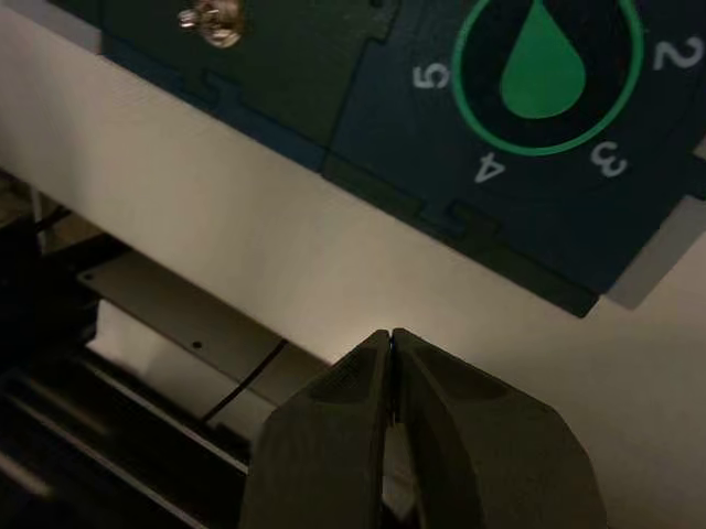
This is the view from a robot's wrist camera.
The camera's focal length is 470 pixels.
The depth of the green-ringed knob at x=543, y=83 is 10.8 cm.
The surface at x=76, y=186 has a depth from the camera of 33.2 cm.
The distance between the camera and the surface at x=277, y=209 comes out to 27.5 cm.
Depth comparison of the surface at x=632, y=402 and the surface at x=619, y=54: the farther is the surface at x=632, y=402.
